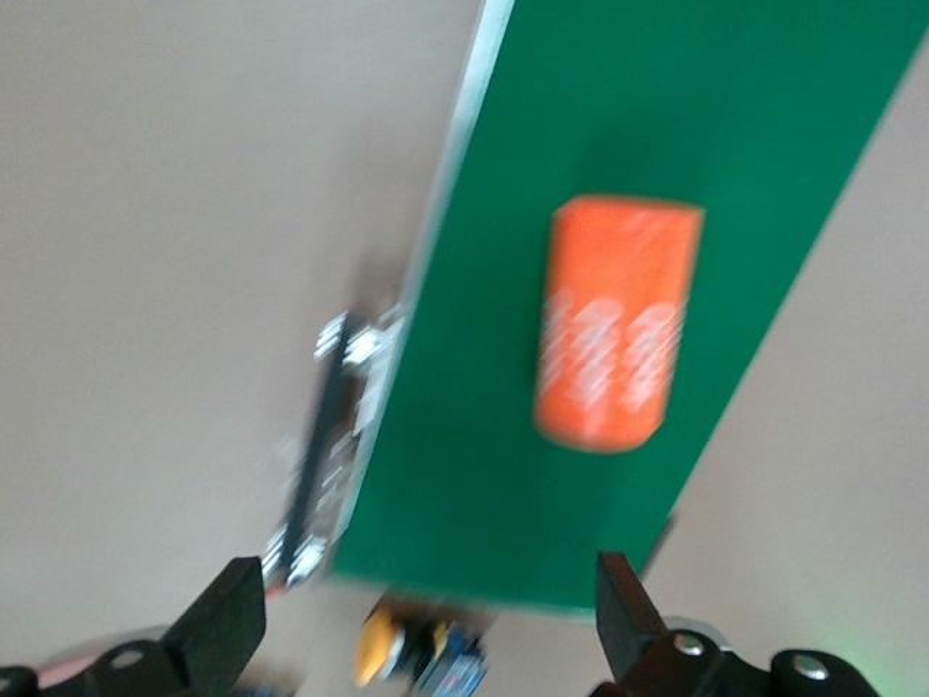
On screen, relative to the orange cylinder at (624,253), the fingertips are lower.
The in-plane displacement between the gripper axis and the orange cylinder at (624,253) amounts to 2.4 in right and 3.7 in up.
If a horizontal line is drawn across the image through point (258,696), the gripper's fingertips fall above it.
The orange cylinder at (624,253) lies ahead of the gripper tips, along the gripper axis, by 1.2 in.
